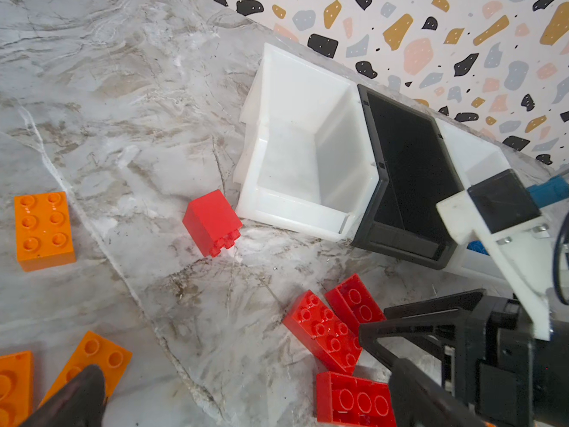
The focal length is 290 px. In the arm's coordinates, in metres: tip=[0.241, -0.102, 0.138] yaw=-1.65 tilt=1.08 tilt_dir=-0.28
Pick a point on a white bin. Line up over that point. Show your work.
White bin: at (307, 171)
Spot straight below the gripper: (172, 403)
Error right in the picture ≈ 0.133 m
Error up in the picture ≈ 0.229 m
Picture right, in the arm's axes = (cos(yaw), sin(yaw)) = (cos(-1.65), sin(-1.65)) = (-0.079, -0.997)
Picture up, in the arm's axes = (-sin(yaw), cos(yaw)) = (0.997, -0.079)
Move = error right × picture right + error up × picture up = 0.133 × (-0.079, -0.997) + 0.229 × (0.997, -0.079) = (0.218, -0.151) m
New position = tip + move = (0.241, -0.102) + (0.218, -0.151) = (0.459, -0.253) m
Distance to move = √(0.218² + (-0.151)²) = 0.265 m
Lined up before the move (within 0.02 m)? 0.265 ≥ 0.02, so no
